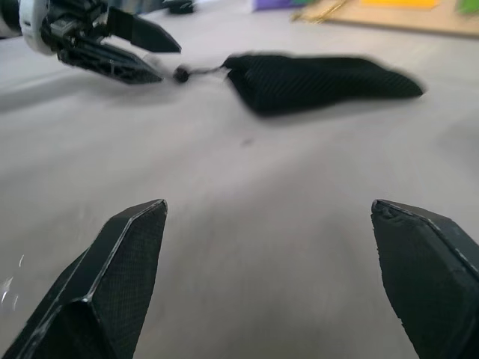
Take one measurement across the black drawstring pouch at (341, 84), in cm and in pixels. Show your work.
True size ≈ 14.4 cm
Edge pixels: (233, 84), (418, 84)
Apparent size = 418 − 233 = 185 px
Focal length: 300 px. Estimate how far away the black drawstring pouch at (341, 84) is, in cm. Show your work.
Distance = focal length × true size ÷ apparent size = 300 × 14.4 ÷ 185 = 23.4 cm
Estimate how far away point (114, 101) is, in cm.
24.4
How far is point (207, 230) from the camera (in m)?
0.132
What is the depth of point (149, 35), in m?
0.286
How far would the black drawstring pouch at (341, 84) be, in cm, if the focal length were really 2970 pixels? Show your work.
Distance = focal length × true size ÷ apparent size = 2970 × 14.4 ÷ 185 = 231.2 cm
